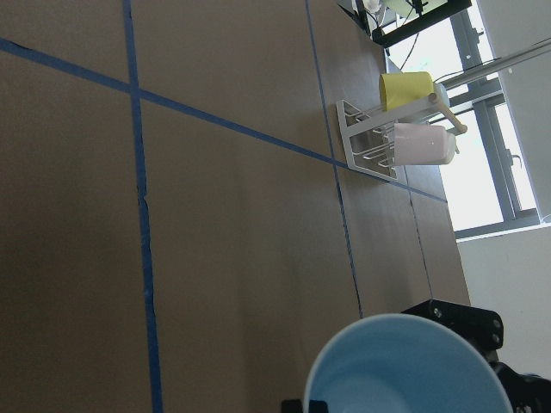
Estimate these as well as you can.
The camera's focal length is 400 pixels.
sensor-to-point at x=99, y=163 distance: 32.4cm
foreground pick, the point at x=389, y=173 vs the point at x=343, y=244: the point at x=343, y=244
depth reading for the point at x=56, y=282: 27.6cm
depth at the point at x=504, y=59: 125.0cm
distance from the point at x=412, y=160 to the point at x=99, y=163: 53.4cm
